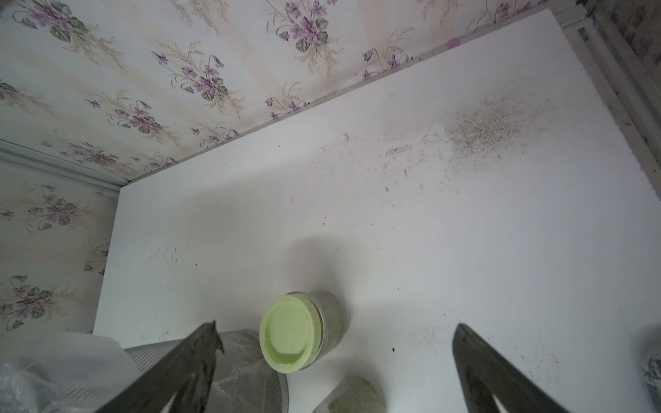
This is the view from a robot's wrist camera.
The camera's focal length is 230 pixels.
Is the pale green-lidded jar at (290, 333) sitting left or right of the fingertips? Left.
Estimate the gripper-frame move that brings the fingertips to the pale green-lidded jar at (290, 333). 53 mm to the left; 169 mm down; 125 mm forward.
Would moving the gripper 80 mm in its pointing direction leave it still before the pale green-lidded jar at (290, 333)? Yes.
